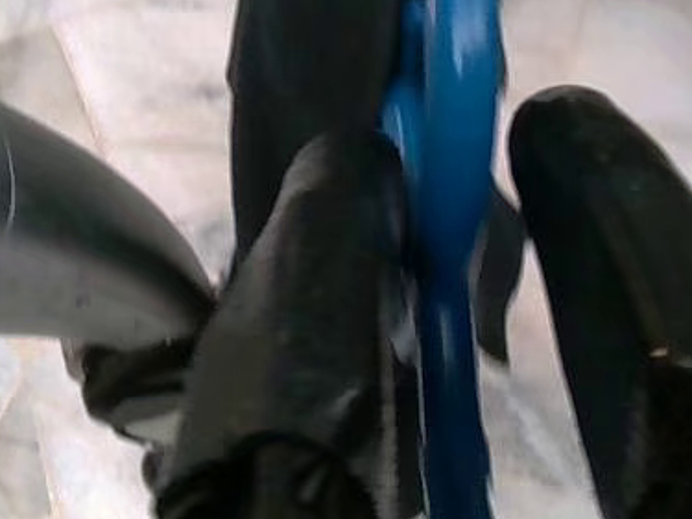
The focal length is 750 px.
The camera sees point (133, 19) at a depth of 102.6 cm.
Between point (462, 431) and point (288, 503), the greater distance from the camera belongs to point (462, 431).
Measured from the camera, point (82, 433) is 80.2 cm away.
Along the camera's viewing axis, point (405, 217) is 8.5 cm out.
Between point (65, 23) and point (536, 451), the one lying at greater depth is point (65, 23).
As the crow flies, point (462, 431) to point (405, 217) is 3.1 cm.
